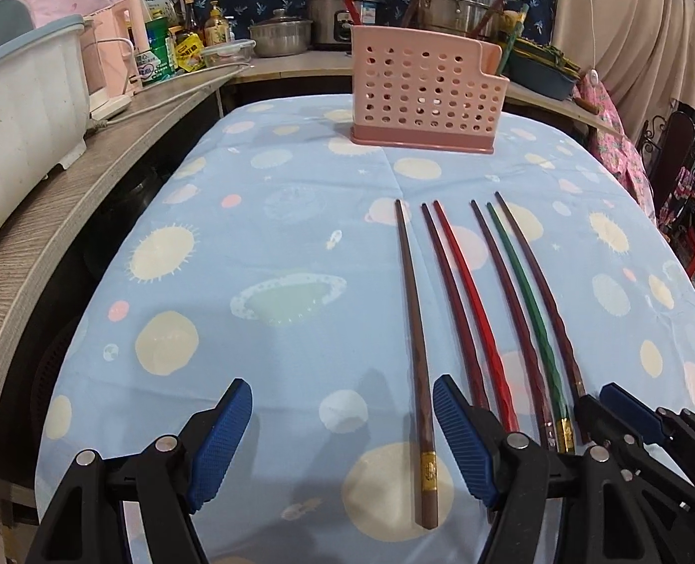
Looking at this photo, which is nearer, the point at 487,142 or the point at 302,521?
the point at 302,521

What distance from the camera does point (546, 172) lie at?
12.67 inches

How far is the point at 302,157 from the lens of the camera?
0.31 meters

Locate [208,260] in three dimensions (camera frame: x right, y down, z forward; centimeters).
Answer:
(-10.4, -1.7, 21.5)

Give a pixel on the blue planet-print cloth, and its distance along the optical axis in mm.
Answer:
[290, 233], 231 mm

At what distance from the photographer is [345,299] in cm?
19.2

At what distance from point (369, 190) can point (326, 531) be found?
10.10 inches

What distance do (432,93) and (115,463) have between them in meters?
0.38

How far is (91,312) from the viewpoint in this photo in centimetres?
18.1

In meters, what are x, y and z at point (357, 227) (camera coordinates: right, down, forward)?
(0.008, -0.042, 0.236)

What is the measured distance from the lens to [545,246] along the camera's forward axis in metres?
0.23

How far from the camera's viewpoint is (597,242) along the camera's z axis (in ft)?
0.78

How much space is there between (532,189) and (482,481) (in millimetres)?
322

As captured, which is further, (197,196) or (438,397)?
(197,196)

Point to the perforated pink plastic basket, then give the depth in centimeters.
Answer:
(427, 106), 29.7 centimeters

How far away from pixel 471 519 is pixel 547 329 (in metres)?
0.13

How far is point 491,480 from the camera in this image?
61 millimetres

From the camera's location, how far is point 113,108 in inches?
13.04

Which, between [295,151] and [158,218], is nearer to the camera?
[158,218]
